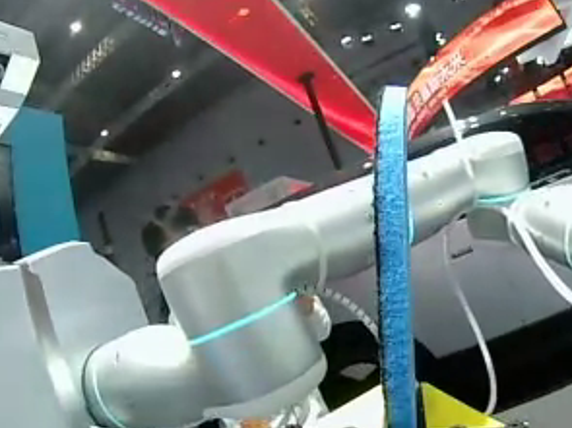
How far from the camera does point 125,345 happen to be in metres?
0.45

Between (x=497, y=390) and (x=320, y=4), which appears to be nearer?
(x=497, y=390)

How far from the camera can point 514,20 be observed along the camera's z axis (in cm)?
503.9

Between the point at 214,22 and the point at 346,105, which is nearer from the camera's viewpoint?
the point at 214,22

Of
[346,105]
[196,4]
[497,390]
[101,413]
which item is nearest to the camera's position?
[101,413]

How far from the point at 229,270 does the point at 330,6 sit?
6466 mm

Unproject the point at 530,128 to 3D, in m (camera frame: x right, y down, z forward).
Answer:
(1.508, -0.574, 2.232)

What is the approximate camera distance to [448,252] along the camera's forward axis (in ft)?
7.92

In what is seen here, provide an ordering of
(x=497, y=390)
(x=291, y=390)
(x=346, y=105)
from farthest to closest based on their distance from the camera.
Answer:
(x=346, y=105) → (x=497, y=390) → (x=291, y=390)

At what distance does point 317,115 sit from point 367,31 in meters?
1.74

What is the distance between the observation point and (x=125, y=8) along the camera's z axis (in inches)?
195.53

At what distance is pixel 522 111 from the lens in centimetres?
224.1

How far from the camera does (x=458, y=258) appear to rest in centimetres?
239.1

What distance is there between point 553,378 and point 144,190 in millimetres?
7099

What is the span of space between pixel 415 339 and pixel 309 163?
4395mm

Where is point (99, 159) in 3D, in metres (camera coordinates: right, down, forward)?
(-3.809, -1.090, 7.648)

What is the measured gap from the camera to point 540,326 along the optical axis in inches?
84.95

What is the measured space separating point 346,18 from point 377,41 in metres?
0.80

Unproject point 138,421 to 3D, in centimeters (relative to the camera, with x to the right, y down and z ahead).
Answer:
(-19.3, 23.6, 42.9)

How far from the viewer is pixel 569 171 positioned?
2107 millimetres

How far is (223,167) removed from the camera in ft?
22.94

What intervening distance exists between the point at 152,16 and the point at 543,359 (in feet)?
20.08

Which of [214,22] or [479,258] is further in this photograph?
[214,22]
